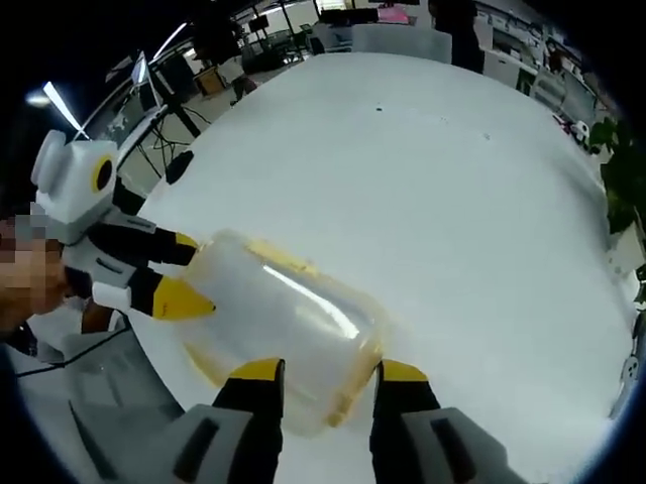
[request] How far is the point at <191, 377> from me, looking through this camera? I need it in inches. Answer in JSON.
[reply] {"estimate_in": 8.2}
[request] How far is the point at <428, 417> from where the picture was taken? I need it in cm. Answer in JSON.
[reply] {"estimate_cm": 4.7}
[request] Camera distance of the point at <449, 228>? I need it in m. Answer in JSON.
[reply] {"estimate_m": 0.209}
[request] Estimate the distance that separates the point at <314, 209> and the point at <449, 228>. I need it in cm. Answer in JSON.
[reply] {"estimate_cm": 16.4}
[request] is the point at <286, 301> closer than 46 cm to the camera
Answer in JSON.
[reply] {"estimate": true}
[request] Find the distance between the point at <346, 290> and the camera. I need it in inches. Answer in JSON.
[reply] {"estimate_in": 8.3}
